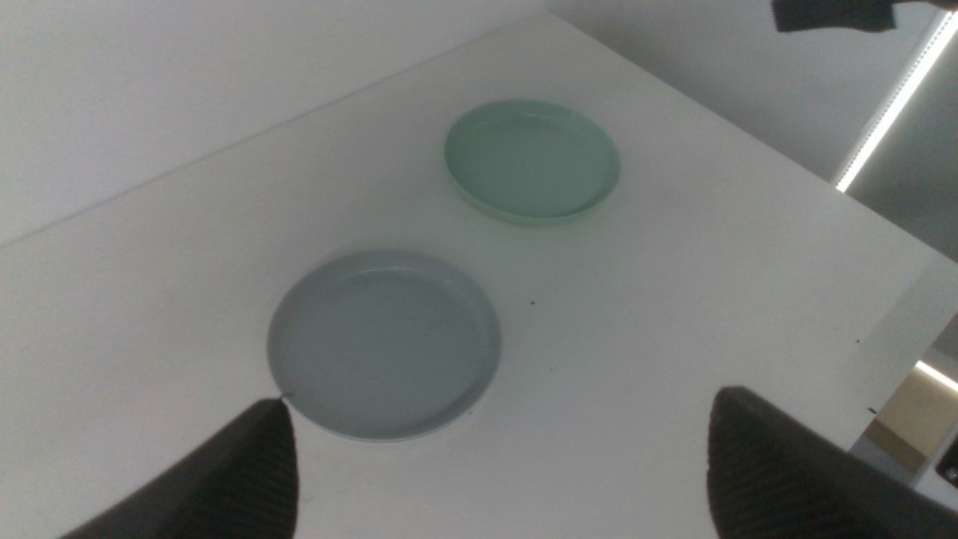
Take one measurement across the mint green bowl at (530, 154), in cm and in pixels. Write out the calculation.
True span ≈ 17.8 cm
Opposite edges: (446, 161), (618, 161)
Apparent span = 618 - 446 = 172 px
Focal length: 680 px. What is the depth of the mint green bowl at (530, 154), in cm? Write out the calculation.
Depth = focal length × true span / apparent span = 680 × 17.8 / 172 = 70.4 cm
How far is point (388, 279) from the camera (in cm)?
59.5
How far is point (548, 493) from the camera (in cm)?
49.1
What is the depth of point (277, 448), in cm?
10.9
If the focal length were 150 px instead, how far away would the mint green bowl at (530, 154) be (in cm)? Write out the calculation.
Depth = focal length × true span / apparent span = 150 × 17.8 / 172 = 15.5 cm
